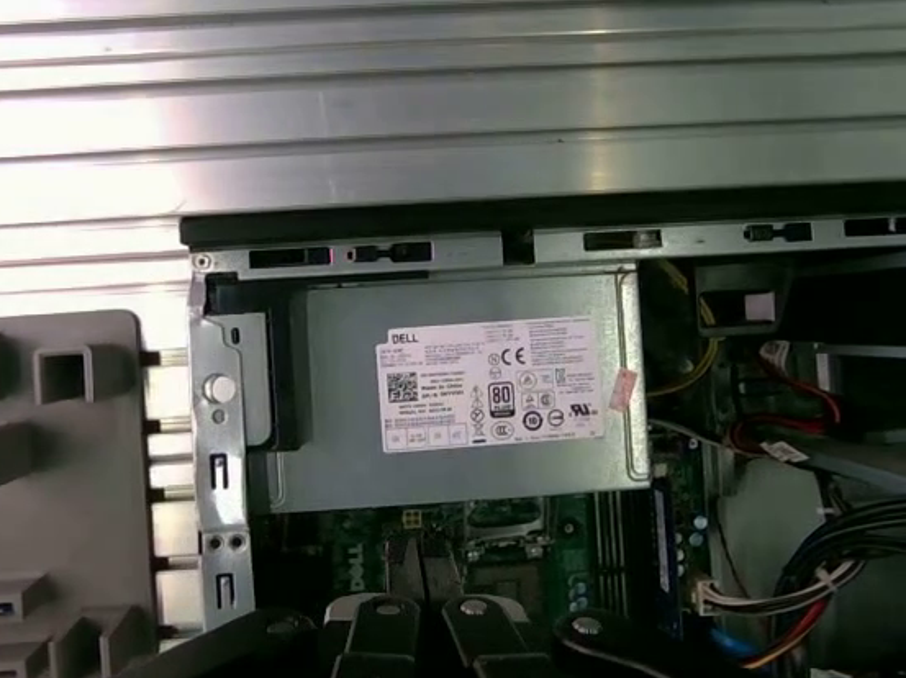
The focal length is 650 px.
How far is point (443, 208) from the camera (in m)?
0.217
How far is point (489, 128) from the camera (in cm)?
39.0
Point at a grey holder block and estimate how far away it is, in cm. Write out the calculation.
Location: (92, 374)
Opposite edges: (33, 376), (131, 372)
Apparent size = sqrt((131 - 33)^2 + (376 - 372)^2) = 98 px
Physical size: about 5.4 cm
Depth = focal length * physical size / apparent size = 650 * 5.4 / 98 = 35.8 cm
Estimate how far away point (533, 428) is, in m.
0.226
